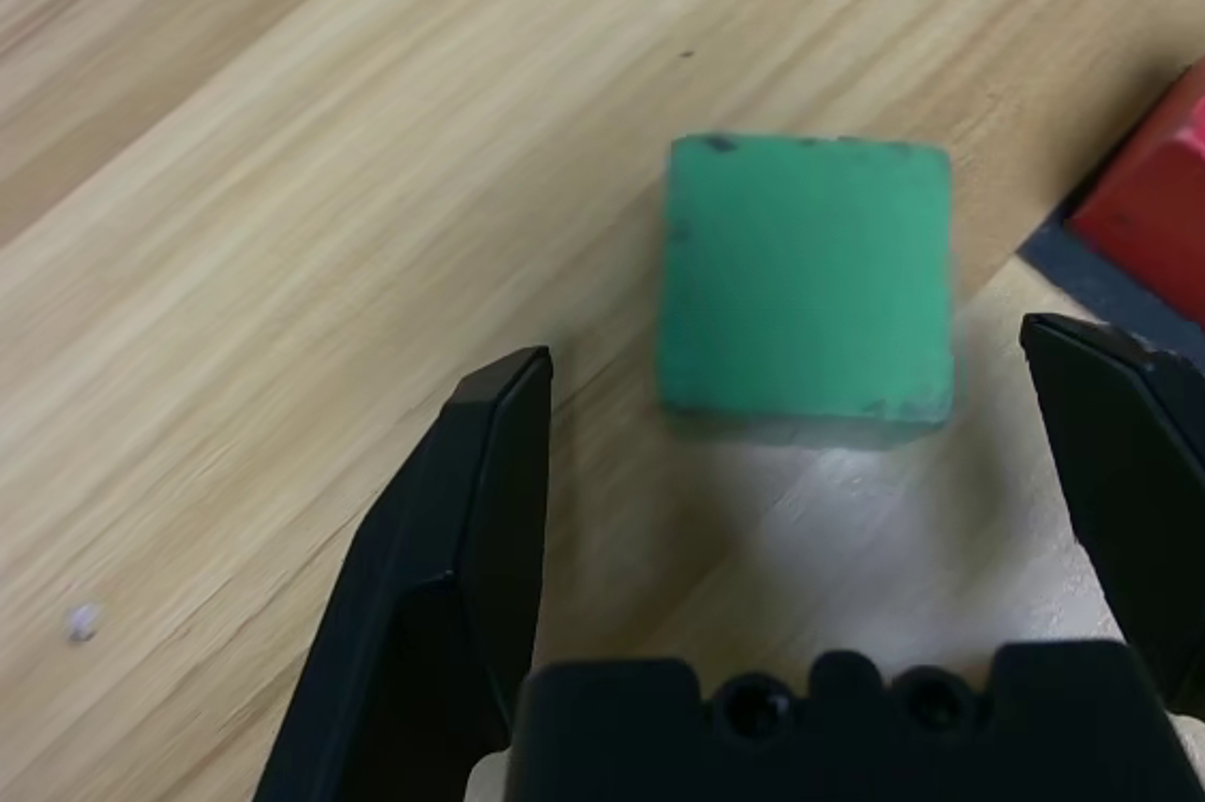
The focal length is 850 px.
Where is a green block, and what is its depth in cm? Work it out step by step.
Location: (809, 273)
Opposite edges: (660, 279), (952, 295)
Size in the image = sqrt((952 - 660)^2 + (295 - 279)^2) = 292 px
Physical size ≈ 4.0 cm
Distance = focal length * physical size / size in the image = 850 * 4.0 / 292 = 11.6 cm
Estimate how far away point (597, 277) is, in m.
0.158
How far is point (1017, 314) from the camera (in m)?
0.154
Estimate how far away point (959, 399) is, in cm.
15.0
